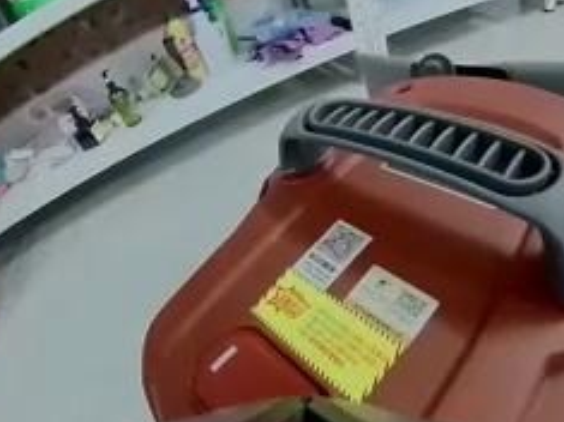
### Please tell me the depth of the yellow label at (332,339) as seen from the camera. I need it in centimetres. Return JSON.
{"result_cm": 12.9}

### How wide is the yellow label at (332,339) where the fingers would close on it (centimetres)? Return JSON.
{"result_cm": 2.6}

